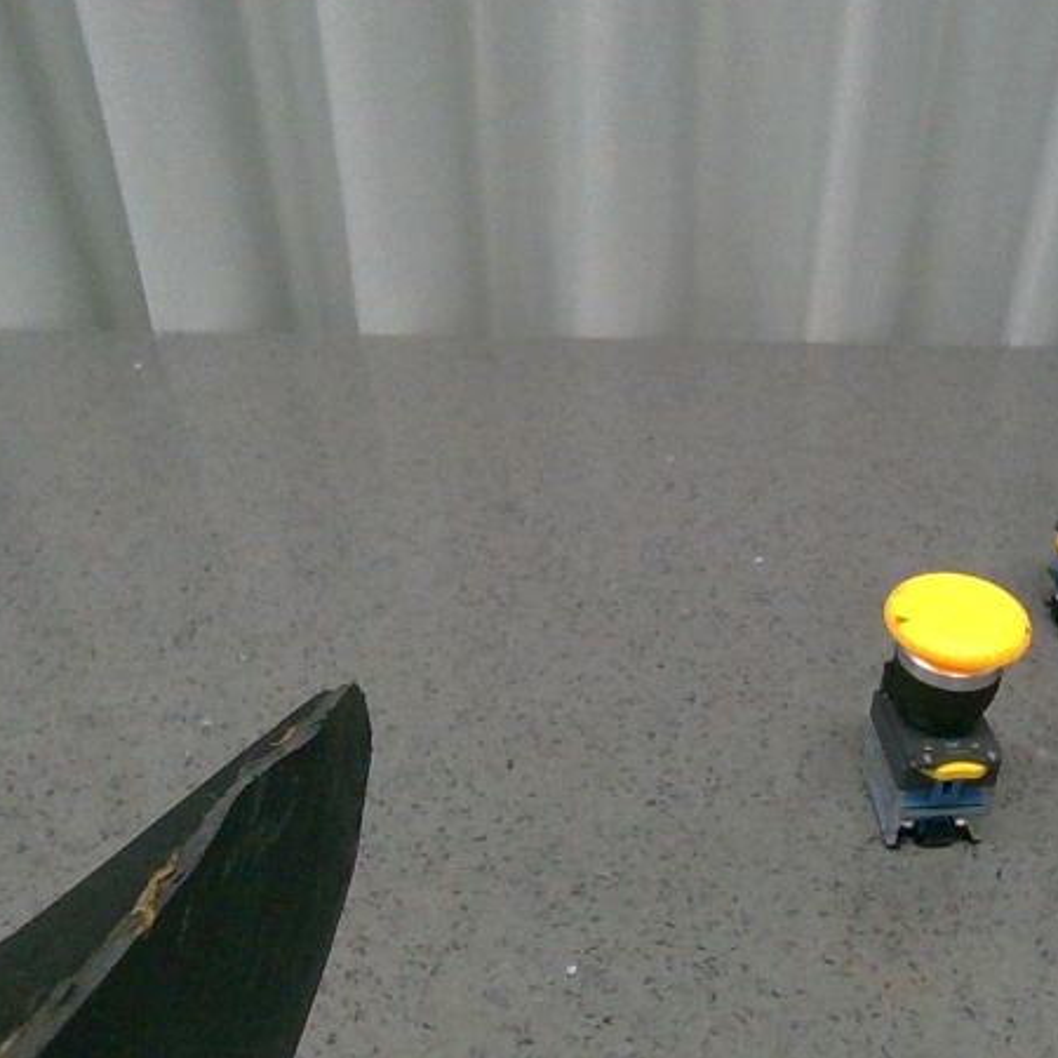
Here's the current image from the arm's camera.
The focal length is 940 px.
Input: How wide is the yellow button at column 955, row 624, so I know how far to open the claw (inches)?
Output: 1.5 in
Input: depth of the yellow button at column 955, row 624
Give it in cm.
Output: 25.4 cm
